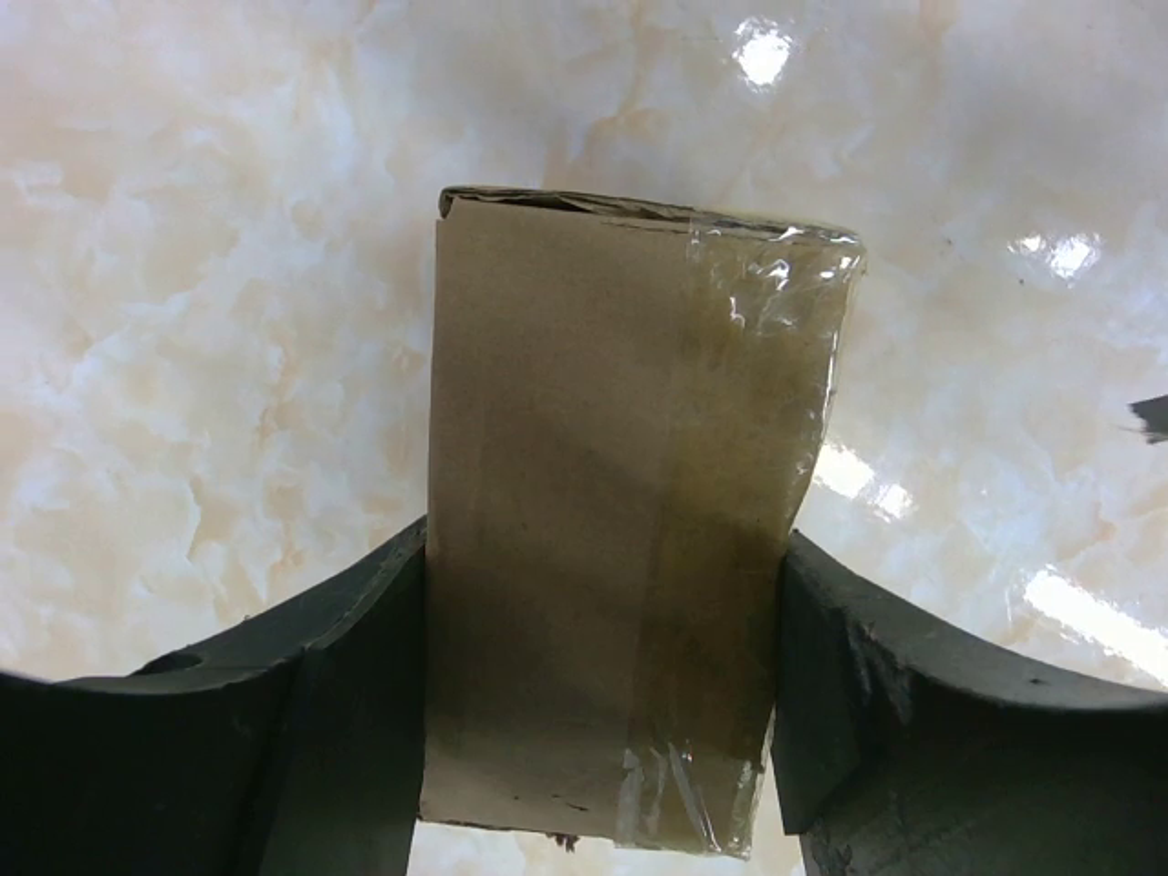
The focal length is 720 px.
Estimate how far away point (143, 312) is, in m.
0.210
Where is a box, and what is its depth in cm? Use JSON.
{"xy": [634, 351], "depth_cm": 10.7}
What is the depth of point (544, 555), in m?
0.115
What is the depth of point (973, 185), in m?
0.193
